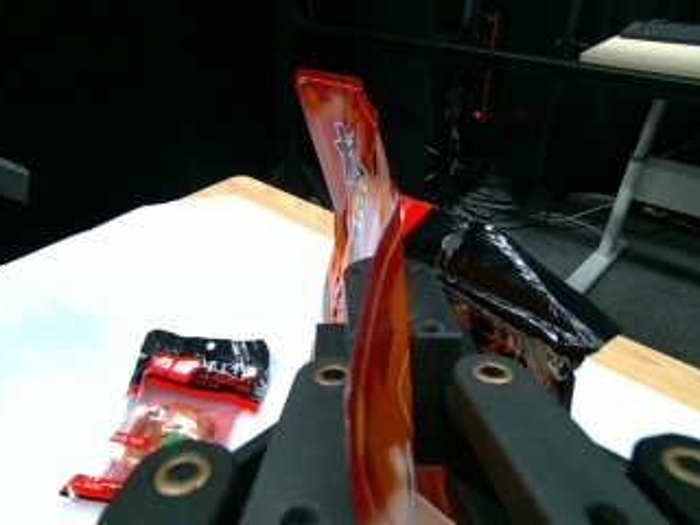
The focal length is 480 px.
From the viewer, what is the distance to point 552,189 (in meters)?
2.06

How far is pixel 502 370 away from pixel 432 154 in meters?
1.84

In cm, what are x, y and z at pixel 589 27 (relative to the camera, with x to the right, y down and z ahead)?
(74.2, -72.9, 147.2)

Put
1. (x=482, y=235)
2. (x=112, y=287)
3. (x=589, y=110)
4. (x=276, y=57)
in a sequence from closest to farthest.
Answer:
(x=482, y=235), (x=112, y=287), (x=276, y=57), (x=589, y=110)

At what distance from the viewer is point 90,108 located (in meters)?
1.25

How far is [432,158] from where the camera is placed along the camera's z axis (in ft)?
6.06

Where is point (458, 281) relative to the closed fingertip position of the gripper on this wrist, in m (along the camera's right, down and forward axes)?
(0.037, -0.001, 0.083)

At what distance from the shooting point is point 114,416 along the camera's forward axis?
37.6 cm

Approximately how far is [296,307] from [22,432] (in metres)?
0.25

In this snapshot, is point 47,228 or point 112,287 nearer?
point 112,287

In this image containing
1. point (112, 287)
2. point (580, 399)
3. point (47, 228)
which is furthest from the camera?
point (47, 228)

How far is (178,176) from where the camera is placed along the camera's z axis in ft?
4.96

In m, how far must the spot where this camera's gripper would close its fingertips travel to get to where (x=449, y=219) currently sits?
0.11

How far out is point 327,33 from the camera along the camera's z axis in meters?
1.37

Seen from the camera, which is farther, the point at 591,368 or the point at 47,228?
the point at 47,228

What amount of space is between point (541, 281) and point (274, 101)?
1.56 metres

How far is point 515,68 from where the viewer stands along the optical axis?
1.06m

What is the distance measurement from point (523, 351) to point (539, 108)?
1.60 m

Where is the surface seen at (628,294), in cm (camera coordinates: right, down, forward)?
(91.0, 10.4, 155.2)

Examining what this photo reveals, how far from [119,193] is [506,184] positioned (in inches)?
58.98

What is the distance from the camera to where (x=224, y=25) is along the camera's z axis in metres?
1.43

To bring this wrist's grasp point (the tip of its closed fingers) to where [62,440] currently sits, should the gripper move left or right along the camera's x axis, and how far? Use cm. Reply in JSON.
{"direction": "left", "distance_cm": 22.8}

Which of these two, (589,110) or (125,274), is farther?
(589,110)

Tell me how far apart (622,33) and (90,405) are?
4.688 ft

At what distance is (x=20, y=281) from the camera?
516 mm

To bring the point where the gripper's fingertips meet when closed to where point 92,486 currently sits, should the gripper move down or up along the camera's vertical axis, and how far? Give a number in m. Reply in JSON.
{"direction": "down", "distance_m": 0.142}

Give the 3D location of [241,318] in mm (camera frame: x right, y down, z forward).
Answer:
(-108, 56, 472)
